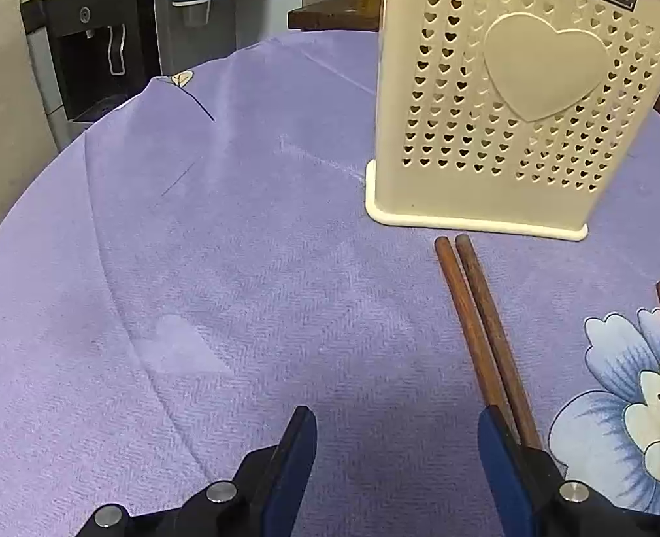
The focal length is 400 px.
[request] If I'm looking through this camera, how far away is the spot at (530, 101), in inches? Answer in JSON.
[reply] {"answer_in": 5.7}
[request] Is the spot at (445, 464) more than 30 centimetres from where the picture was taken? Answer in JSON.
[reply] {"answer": false}
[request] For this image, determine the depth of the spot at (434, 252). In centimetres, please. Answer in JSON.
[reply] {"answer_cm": 19.2}
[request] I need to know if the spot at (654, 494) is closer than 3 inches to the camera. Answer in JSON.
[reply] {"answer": false}
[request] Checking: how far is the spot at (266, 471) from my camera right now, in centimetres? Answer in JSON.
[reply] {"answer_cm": 8.3}
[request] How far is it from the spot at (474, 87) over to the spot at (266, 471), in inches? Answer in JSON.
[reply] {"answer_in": 6.1}
